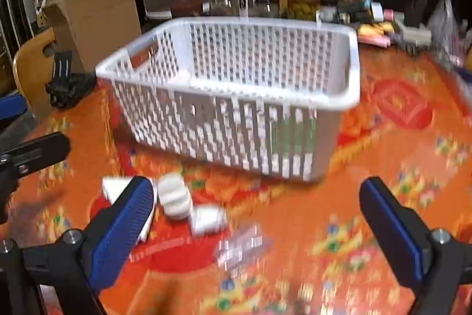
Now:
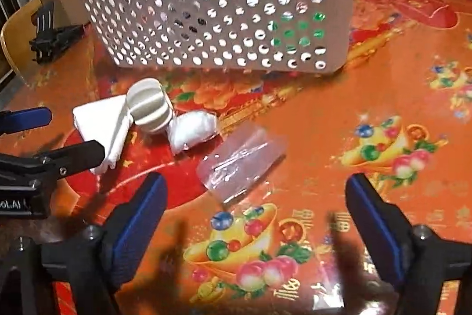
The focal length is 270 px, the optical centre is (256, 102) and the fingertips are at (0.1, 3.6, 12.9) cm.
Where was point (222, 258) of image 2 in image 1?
[226, 309]
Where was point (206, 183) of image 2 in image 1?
[217, 260]
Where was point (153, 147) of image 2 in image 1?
[174, 225]
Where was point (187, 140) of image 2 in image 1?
[204, 230]
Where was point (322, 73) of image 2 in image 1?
[307, 180]
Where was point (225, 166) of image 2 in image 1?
[231, 249]
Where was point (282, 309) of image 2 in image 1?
out of view
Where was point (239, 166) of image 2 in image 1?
[241, 250]
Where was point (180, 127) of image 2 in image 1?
[199, 219]
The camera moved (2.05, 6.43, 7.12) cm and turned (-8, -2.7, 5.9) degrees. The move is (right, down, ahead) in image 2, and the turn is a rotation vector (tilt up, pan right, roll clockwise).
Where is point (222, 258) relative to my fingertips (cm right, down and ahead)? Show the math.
In image 1: (226, 309)
Lens distortion: noticeable, but triangulation still works here
With the camera's turn undone = (226, 309) rotated by (8, 2.7, -5.9) degrees = (259, 255)
Disparity in x = 259 - 222 = 37 px
Pixels from centre = 259 - 256 = 3 px
Depth = (focal length * move right - pixels from centre * move ahead) / disparity = (270 * 2.05 - 3 * 7.12) / 37 = (553.5 - 21.36) / 37 = 532.14 / 37 = 14.4 cm
Right of the camera ≈ -2.1 cm
Down from the camera ≈ 9.4 cm
From the fingertips = (right, down, depth) - fingertips = (-2.1, 9.4, 14.4) - (0.1, 3.6, 12.9) = (-2.2, 5.8, 1.5) cm
Would closing now pinch that exact spot? no
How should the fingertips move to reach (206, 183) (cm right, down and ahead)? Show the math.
In image 1: (217, 260)
Lens distortion: noticeable, but triangulation still works here
With the camera's turn undone = (217, 260) rotated by (8, 2.7, -5.9) degrees = (245, 215)
Disparity in x = 245 - 206 = 39 px
Pixels from centre = 245 - 256 = -11 px
Depth = (focal length * move right - pixels from centre * move ahead) / disparity = (270 * 2.05 - (-11) * 7.12) / 39 = (553.5 - (-78.32)) / 39 = 631.82 / 39 = 16.2 cm
Right of the camera ≈ -3.1 cm
Down from the camera ≈ 5.1 cm
From the fingertips = (right, down, depth) - fingertips = (-3.1, 5.1, 16.2) - (0.1, 3.6, 12.9) = (-3.2, 1.5, 3.3) cm
Would closing now pinch that exact spot? no
